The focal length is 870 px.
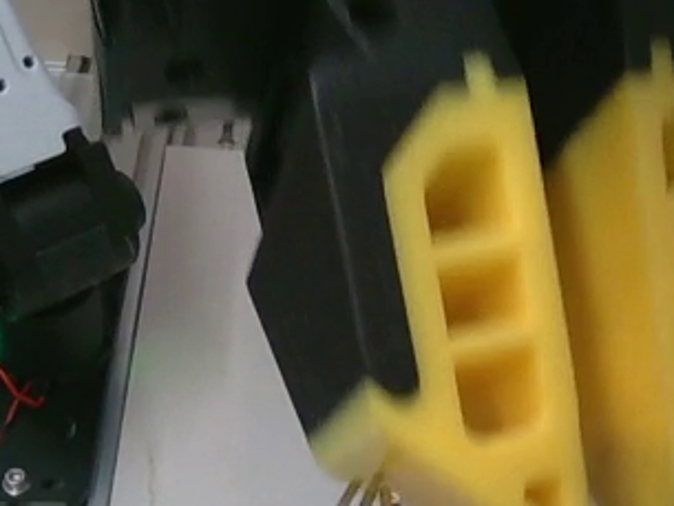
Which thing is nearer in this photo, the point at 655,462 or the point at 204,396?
the point at 655,462

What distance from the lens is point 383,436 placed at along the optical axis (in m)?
0.094

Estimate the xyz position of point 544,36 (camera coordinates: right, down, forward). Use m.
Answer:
(0.030, -0.031, 0.123)

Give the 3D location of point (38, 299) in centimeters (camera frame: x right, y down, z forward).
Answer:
(-13.8, 2.2, 40.8)

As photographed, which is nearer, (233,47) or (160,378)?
(233,47)

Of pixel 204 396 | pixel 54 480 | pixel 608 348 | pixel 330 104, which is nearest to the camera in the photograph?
pixel 330 104

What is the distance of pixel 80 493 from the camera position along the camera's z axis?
1.455 ft

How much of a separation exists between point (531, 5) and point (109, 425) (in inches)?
16.20

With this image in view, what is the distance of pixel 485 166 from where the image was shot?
102 mm

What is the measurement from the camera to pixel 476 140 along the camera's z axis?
9.9 cm

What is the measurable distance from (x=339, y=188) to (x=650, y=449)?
2.14 inches

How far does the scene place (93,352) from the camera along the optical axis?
49.0cm

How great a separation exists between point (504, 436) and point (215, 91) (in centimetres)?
6.4

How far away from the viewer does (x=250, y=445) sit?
1.587 feet

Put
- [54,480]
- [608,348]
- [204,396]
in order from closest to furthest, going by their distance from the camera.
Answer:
[608,348], [54,480], [204,396]

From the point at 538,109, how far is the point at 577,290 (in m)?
0.027

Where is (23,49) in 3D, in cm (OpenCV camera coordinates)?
(-14.0, -9.1, 39.8)

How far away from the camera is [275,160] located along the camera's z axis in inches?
5.31

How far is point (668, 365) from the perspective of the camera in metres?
0.106

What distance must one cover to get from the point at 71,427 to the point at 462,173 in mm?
412

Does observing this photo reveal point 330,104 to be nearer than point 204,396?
Yes

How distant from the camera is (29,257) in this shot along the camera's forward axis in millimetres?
397
